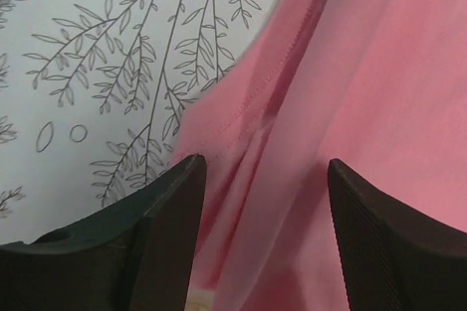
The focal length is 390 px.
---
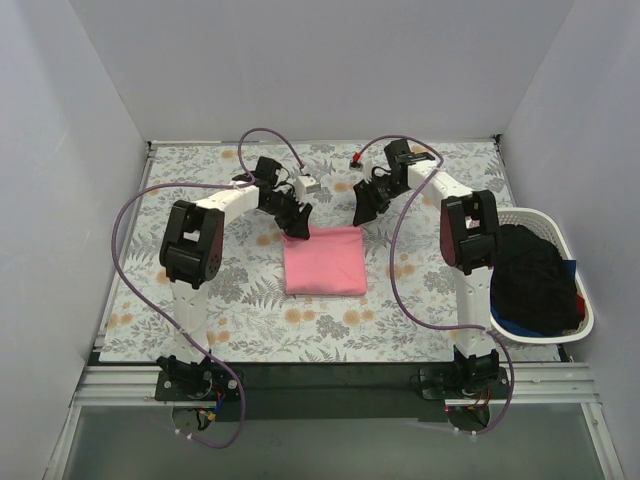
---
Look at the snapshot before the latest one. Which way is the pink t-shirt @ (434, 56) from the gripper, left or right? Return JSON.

{"result": "right"}

